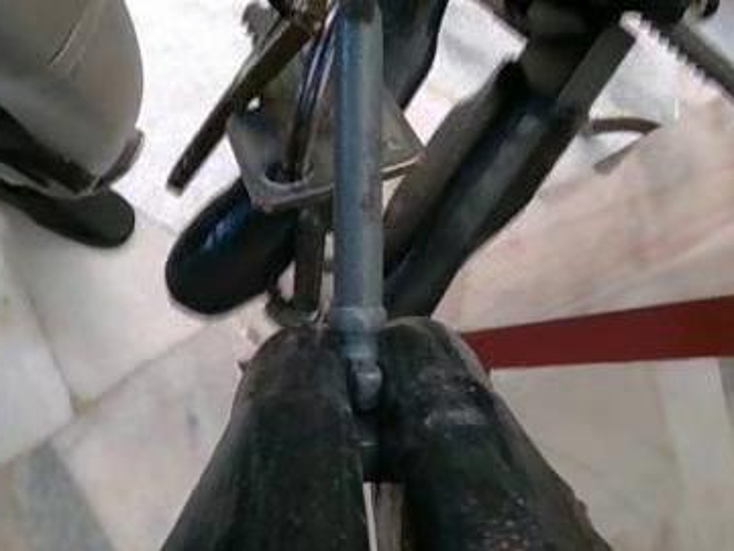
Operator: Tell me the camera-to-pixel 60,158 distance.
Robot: 50.5 cm
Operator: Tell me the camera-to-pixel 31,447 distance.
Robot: 77.4 cm
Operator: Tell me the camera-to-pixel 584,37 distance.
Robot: 17.8 cm
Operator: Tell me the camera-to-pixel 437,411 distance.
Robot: 7.4 cm
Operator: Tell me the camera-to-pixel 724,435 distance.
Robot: 107.9 cm
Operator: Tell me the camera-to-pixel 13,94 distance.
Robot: 39.0 cm
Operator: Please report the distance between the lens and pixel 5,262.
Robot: 80.0 cm
